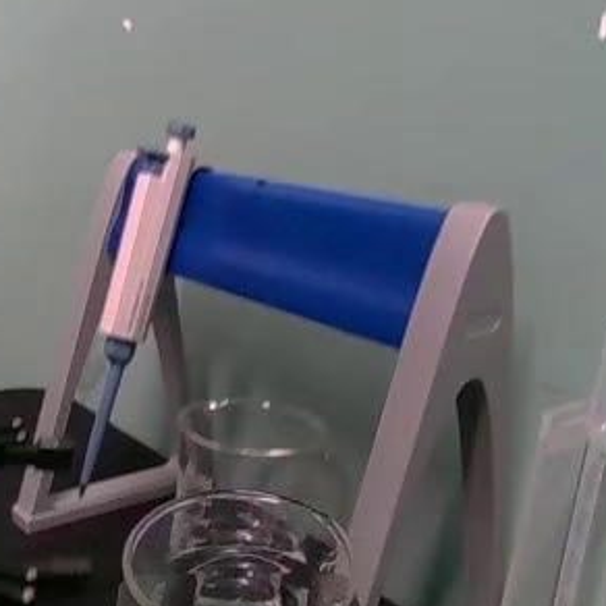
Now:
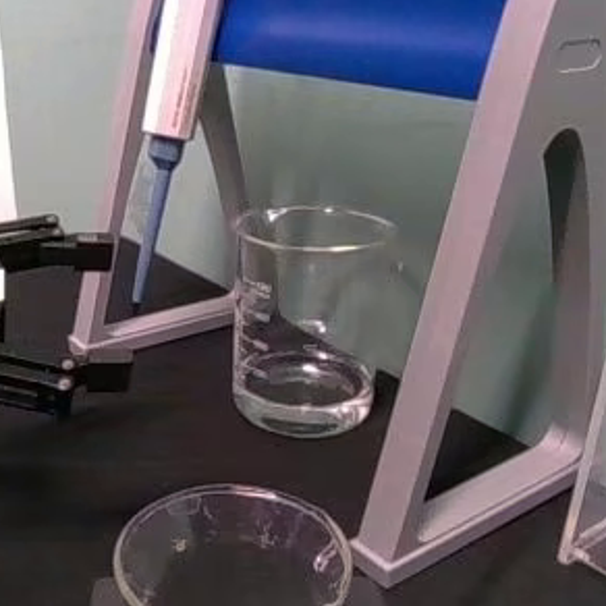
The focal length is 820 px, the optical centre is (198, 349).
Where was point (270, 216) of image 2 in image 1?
[211, 407]
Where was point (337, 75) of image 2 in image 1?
[278, 306]
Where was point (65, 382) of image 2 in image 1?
[28, 594]
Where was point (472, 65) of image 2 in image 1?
[393, 316]
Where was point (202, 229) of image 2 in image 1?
[144, 398]
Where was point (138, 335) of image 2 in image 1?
[80, 506]
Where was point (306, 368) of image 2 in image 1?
hidden
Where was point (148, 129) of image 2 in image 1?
[104, 329]
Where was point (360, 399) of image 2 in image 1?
hidden
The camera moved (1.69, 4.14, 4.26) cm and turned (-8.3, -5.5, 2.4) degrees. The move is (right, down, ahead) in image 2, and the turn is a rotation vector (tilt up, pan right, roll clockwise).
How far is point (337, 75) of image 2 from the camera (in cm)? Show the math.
Same point in image 1: (278, 306)
Lens distortion: small
With the camera's turn undone = (278, 306) rotated by (8.3, 5.5, -2.4) degrees = (356, 178)
Shift in y = 178 - 75 = 103 px
Pixels from centre = 178 - 349 = -171 px
Depth = (focal length × move down - pixels from centre × move ahead) / shift = (820 × 4.14 - (-171) × 4.26) / 103 = (3394.8 - (-728.46)) / 103 = 4123.26 / 103 = 40.0 cm
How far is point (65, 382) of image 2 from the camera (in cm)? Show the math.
Same point in image 1: (28, 594)
Lens distortion: small
With the camera's turn undone = (28, 594) rotated by (8.3, 5.5, -2.4) degrees = (120, 471)
Shift in y = 471 - 382 = 89 px
Pixels from centre = 471 - 349 = 122 px
Depth = (focal length × move down - pixels from centre × move ahead) / shift = (820 × 4.14 - 122 × 4.26) / 89 = (3394.8 - 519.72) / 89 = 2875.08 / 89 = 32.3 cm
